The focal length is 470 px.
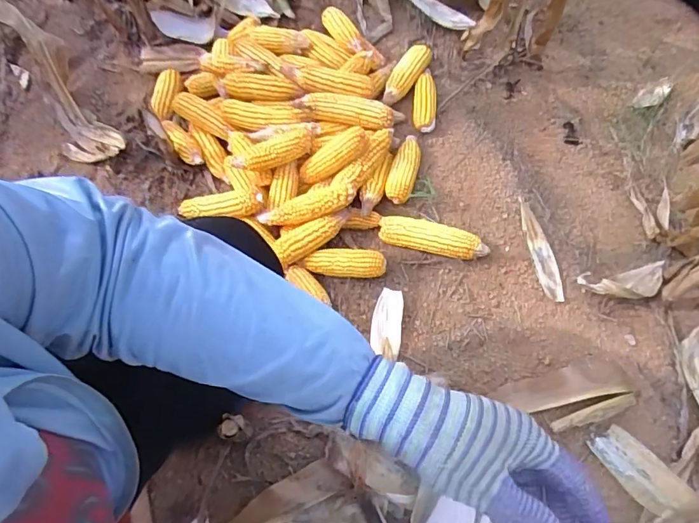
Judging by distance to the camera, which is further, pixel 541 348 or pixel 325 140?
pixel 325 140

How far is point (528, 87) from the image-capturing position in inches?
41.52

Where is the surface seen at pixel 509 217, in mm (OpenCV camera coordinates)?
(303, -84, 891)

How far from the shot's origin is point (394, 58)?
3.352ft

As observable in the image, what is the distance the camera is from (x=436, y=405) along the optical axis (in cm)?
28.4

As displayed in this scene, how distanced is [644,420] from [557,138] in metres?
0.578

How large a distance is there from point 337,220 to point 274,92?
287 mm

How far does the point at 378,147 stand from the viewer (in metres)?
0.874

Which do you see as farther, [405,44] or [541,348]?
[405,44]

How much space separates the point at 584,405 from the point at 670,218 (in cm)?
45.5

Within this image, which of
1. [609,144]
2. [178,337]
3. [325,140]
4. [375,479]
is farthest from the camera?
[609,144]

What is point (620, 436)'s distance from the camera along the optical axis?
28.19 inches

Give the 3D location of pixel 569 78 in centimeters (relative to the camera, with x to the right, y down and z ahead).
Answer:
(51.3, -42.7, 109.4)

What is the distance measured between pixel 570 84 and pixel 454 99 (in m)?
0.315

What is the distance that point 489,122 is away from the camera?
0.983 m

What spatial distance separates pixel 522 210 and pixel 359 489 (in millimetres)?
571

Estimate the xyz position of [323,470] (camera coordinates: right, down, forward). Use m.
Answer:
(-0.039, 0.314, 0.706)

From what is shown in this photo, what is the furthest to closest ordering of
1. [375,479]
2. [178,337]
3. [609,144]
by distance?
1. [609,144]
2. [375,479]
3. [178,337]

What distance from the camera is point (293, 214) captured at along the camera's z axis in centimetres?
82.3

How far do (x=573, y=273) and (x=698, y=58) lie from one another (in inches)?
24.46

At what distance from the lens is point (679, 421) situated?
0.717 m

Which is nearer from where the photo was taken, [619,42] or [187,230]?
[187,230]

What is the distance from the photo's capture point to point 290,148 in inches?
32.48
